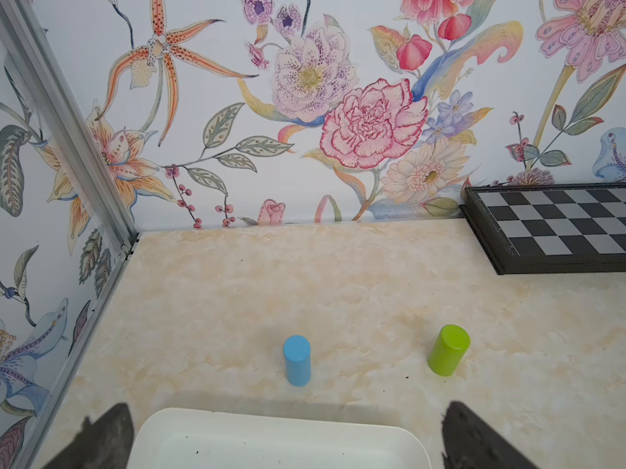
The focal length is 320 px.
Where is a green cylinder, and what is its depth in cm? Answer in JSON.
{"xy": [452, 344], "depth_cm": 33.2}
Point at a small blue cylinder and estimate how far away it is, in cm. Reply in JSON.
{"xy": [296, 350], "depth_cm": 33.8}
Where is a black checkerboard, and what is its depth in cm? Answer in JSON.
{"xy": [592, 225], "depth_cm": 47.3}
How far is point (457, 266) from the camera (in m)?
0.481
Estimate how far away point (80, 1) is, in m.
0.381
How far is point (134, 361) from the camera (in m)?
0.401
